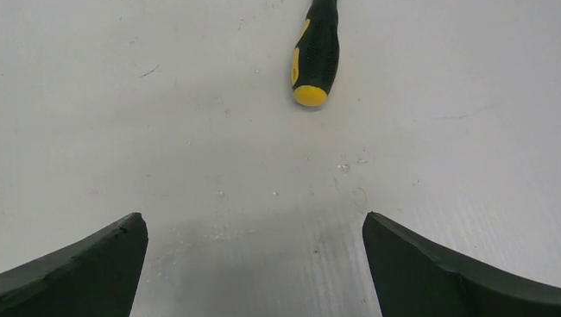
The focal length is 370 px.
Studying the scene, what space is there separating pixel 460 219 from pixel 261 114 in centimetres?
12.1

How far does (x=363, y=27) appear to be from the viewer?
0.234 metres

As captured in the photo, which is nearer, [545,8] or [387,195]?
[387,195]

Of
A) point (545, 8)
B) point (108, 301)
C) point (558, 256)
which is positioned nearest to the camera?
point (108, 301)

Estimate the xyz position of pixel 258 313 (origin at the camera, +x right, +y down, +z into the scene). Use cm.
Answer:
(-1.1, 7.9, 18.5)

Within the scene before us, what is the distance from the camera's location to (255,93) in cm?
22.2

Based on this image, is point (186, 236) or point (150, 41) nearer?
point (186, 236)

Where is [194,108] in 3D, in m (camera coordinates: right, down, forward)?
(-0.051, -0.030, 0.221)

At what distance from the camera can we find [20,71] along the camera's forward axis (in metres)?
0.233

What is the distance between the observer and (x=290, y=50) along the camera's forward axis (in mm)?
230

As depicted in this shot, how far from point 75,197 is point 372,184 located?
0.549 feet

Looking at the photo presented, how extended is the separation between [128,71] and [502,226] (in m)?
0.230

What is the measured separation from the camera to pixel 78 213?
0.204 m

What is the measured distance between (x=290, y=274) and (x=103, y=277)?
10.7 centimetres

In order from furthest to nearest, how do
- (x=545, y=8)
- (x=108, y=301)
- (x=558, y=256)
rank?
1. (x=545, y=8)
2. (x=558, y=256)
3. (x=108, y=301)

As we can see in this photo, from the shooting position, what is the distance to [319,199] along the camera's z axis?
20.2 cm

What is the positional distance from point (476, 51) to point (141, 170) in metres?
0.207

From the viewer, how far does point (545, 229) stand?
0.194 metres

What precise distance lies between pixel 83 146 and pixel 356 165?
15.9cm

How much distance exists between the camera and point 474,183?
20.2 cm

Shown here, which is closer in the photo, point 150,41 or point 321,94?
point 321,94

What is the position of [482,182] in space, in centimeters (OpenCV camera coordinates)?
(10.7, 1.3, 20.2)

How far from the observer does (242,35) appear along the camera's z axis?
0.769 ft
